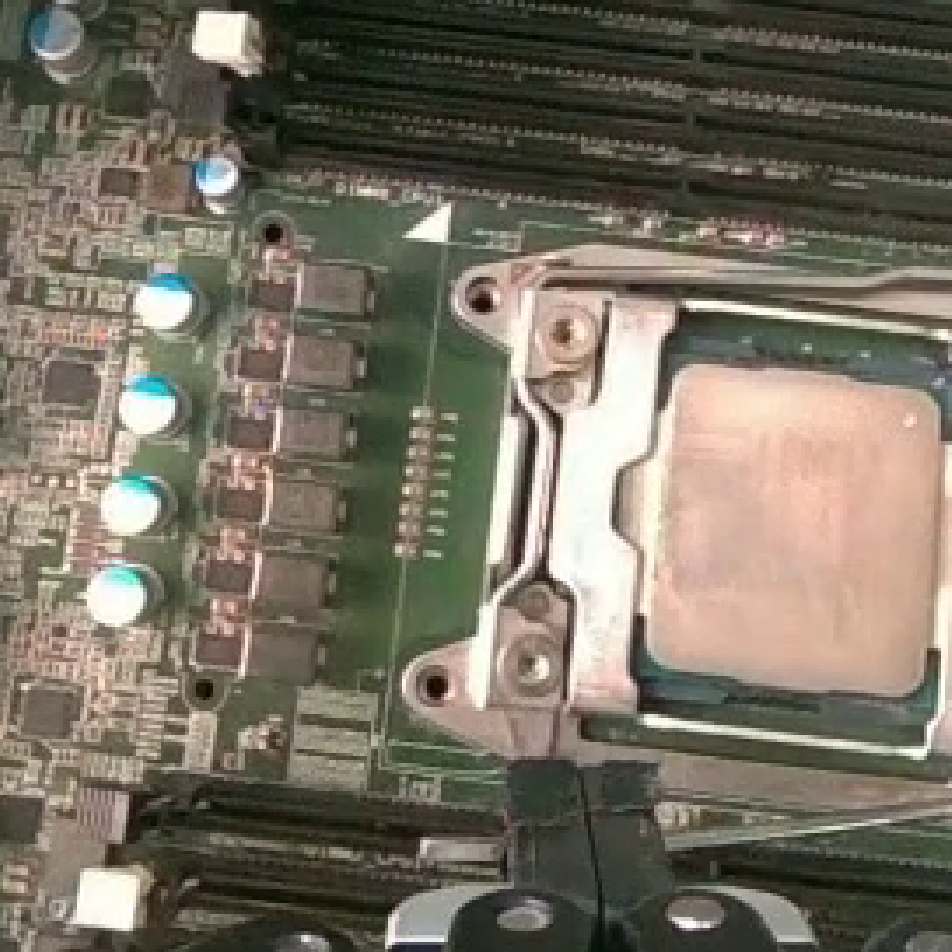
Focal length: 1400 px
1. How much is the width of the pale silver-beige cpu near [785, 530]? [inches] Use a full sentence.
The real width of the pale silver-beige cpu near [785, 530] is roughly 1.5 inches.
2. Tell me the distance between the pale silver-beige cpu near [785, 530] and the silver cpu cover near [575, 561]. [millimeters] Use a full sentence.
The distance separating the pale silver-beige cpu near [785, 530] and the silver cpu cover near [575, 561] is roughly 29 millimeters.
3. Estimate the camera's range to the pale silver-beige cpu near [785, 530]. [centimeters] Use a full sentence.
The distance between the lens and the pale silver-beige cpu near [785, 530] is 19.1 centimeters.
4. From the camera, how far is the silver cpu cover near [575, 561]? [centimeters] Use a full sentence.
Along the camera's viewing axis, the silver cpu cover near [575, 561] is 19.1 centimeters out.
